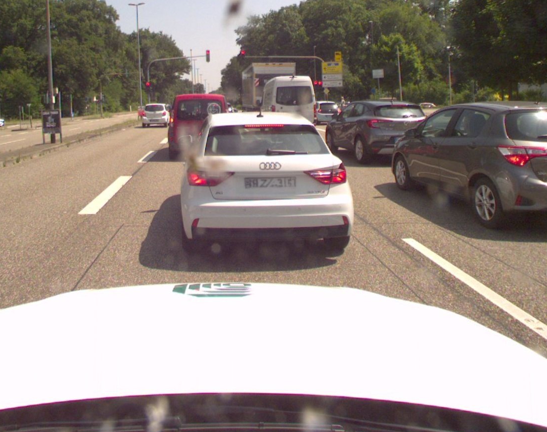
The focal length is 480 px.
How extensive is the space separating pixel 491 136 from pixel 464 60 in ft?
68.2

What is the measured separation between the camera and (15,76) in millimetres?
66941

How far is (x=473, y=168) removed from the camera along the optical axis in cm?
645

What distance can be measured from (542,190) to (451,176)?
4.60 ft

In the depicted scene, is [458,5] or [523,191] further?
[458,5]

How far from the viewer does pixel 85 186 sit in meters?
8.80

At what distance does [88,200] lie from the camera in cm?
749

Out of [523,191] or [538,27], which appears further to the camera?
[538,27]

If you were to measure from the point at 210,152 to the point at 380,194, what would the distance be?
4.35 meters

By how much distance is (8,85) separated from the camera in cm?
6665

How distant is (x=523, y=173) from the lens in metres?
5.82

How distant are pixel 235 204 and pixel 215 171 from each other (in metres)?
0.37

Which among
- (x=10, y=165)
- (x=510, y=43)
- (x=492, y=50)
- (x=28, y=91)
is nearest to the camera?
(x=10, y=165)

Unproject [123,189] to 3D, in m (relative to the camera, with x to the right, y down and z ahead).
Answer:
(-2.68, -0.43, 8.36)

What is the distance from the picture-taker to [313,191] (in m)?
4.71

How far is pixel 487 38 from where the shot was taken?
23421 millimetres

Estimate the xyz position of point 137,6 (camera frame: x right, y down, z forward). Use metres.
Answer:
(-11.97, -17.76, 38.39)

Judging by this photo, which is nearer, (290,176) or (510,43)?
(290,176)

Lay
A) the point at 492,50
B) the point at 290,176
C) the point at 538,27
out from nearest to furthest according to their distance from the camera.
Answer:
1. the point at 290,176
2. the point at 538,27
3. the point at 492,50

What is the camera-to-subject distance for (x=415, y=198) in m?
8.00

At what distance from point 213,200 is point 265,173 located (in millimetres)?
554

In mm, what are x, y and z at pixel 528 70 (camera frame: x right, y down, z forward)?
(10380, -5995, 20772)

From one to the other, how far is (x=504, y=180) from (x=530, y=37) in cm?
1609
